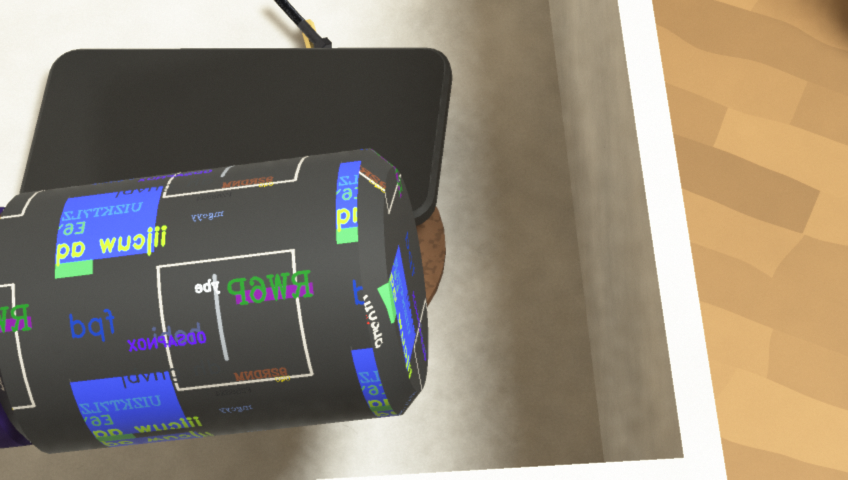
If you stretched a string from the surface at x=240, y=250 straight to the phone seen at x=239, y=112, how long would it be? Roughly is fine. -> 0.19 m
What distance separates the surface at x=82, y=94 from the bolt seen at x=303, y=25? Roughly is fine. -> 0.08 m
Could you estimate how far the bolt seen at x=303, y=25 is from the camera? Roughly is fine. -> 0.76 m
